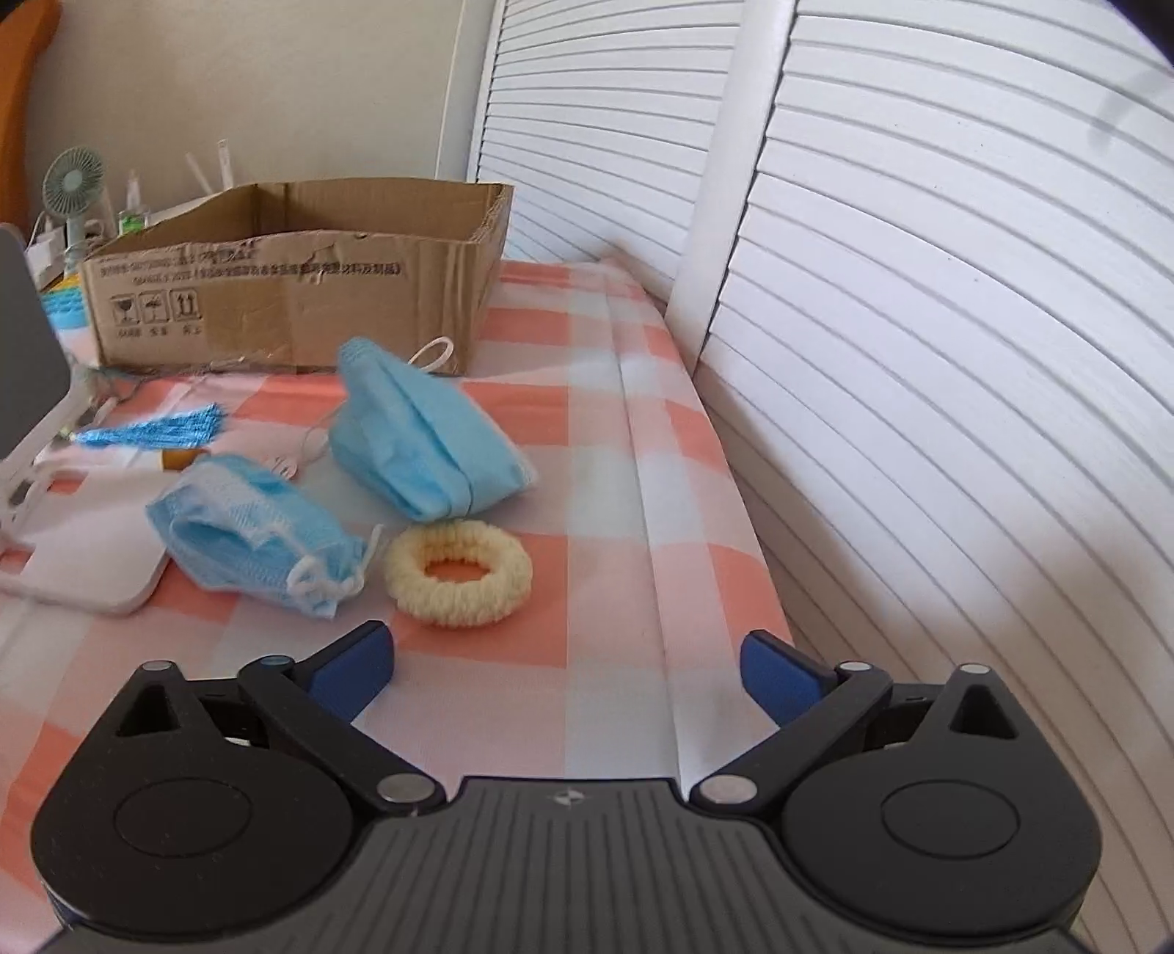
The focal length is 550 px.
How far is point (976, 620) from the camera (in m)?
0.215
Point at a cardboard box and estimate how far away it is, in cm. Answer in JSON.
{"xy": [266, 276], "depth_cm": 23.0}
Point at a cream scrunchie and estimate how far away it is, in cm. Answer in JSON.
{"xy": [483, 601], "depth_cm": 15.8}
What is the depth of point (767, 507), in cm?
35.3
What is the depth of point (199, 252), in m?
0.214
